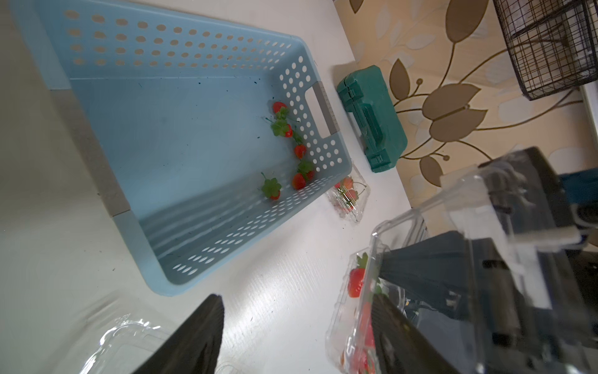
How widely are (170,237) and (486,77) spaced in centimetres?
75.8

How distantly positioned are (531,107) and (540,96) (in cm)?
2.6

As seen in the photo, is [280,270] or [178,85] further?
[280,270]

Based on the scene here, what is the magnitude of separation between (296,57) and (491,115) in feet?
1.826

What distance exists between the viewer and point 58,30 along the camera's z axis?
0.156 m

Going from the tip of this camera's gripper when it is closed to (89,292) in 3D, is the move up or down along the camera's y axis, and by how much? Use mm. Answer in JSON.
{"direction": "down", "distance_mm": 33}

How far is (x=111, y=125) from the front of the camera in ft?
0.677

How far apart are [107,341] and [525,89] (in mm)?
836

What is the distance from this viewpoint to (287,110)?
14.05 inches

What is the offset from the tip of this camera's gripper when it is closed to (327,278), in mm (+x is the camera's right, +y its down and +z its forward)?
(51, 100, 267)

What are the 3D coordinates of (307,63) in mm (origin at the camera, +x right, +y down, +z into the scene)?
(15, -181, 328)

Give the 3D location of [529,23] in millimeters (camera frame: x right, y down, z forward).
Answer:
(490, -324, 442)

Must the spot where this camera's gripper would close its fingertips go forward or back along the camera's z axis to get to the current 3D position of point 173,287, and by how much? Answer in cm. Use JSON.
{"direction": "forward", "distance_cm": 5.0}

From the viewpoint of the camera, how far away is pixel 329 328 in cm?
34.4

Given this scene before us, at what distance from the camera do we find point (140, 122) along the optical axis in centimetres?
22.3

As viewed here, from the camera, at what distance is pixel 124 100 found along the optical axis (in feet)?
0.714

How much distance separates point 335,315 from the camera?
14.07 inches

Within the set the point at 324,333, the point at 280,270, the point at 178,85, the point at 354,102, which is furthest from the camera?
the point at 354,102

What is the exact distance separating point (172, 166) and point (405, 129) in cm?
68.4

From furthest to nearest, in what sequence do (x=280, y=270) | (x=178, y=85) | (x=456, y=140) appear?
1. (x=456, y=140)
2. (x=280, y=270)
3. (x=178, y=85)

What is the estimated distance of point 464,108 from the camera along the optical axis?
579 millimetres

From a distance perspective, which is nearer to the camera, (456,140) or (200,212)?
(200,212)

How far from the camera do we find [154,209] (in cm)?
21.5

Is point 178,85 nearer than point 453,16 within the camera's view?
Yes

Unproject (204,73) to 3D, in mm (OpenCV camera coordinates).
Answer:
(-126, -142, 280)

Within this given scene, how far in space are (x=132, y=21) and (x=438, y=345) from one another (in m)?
0.336

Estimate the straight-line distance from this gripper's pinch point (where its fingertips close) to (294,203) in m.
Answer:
0.166
